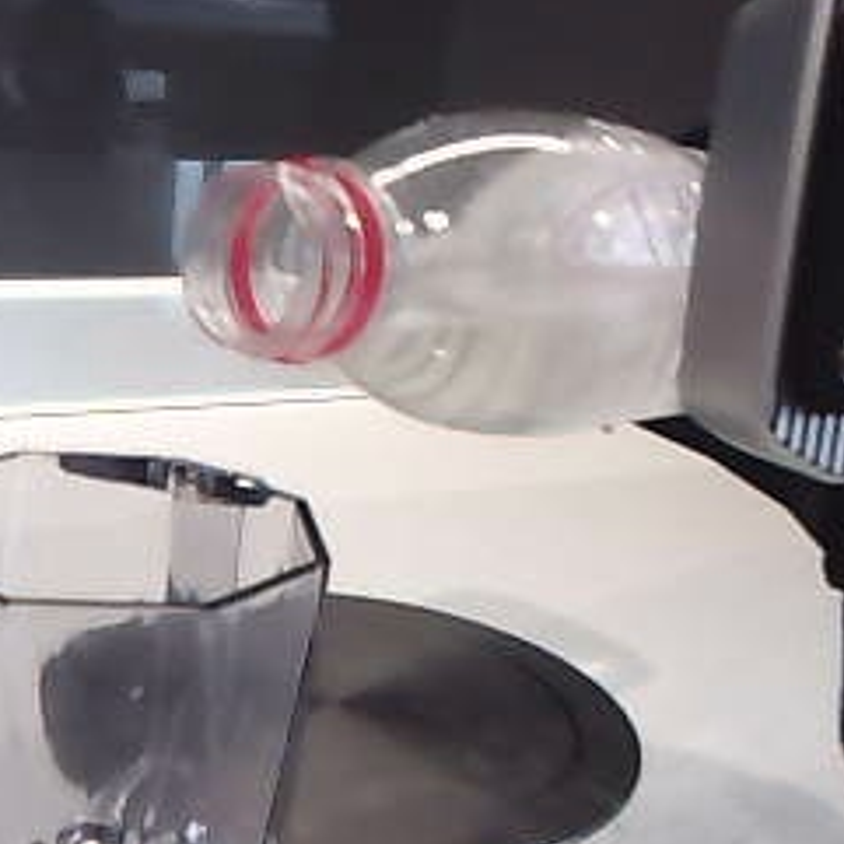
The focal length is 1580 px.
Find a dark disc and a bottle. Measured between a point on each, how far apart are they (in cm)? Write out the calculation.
Dark disc: at (460, 751), depth ≈ 42.9 cm
Bottle: at (492, 264), depth ≈ 27.6 cm
Gap in the image plane ≈ 9.7 cm
Depth gap = 42.9 - 27.6 = 15.3 cm
Distance = √(gap in the image plane² + depth gap²) = √(9.7² + 15.3²) = 18.1 cm
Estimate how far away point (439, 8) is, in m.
0.716
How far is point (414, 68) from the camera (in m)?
0.723
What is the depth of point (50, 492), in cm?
30.7
